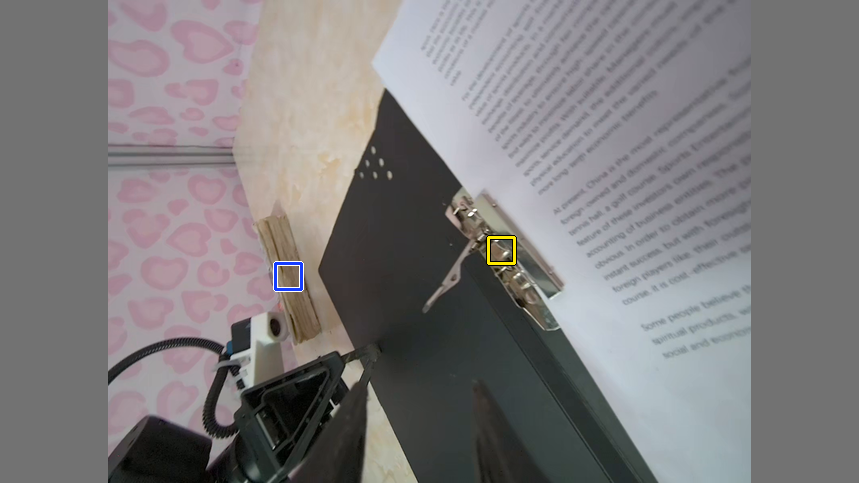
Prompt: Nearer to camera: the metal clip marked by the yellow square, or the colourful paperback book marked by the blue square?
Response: metal clip

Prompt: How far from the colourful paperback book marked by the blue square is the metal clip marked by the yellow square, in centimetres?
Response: 36.6

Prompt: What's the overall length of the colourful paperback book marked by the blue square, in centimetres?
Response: 19.3

